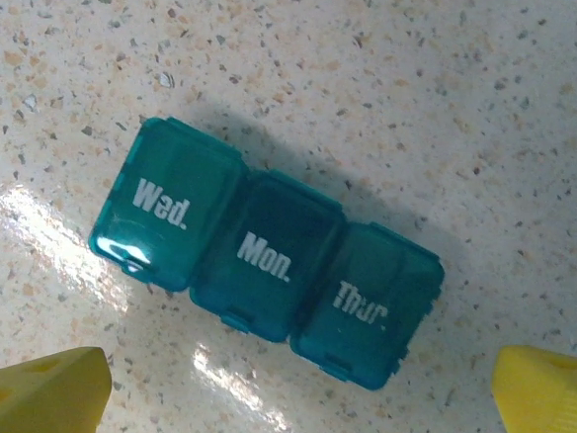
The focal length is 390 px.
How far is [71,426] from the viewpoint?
0.079m

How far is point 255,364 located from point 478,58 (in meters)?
0.118

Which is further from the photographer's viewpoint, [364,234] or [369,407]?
[369,407]

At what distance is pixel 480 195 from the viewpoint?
0.397 feet

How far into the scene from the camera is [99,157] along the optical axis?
0.390 ft

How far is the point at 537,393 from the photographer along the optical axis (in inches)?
3.01

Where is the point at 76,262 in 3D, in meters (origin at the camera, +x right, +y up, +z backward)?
(-0.066, -0.014, -0.120)

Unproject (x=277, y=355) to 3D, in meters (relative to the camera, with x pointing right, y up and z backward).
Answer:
(-0.004, -0.044, -0.123)

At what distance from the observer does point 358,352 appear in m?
0.100

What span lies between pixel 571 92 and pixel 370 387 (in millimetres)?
109

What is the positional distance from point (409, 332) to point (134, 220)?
0.251 feet

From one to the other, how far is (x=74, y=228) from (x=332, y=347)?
8.6cm

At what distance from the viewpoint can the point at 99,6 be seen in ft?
0.383

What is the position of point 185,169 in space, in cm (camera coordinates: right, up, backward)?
(-2.6, 1.2, -9.8)

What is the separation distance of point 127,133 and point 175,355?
7.0 cm

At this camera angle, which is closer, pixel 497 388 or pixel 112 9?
pixel 497 388

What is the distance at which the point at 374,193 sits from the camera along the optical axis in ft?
0.395

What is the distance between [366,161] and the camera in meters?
0.120

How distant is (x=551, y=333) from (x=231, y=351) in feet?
0.342

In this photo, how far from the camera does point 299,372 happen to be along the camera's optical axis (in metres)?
0.123

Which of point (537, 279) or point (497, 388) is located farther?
point (537, 279)
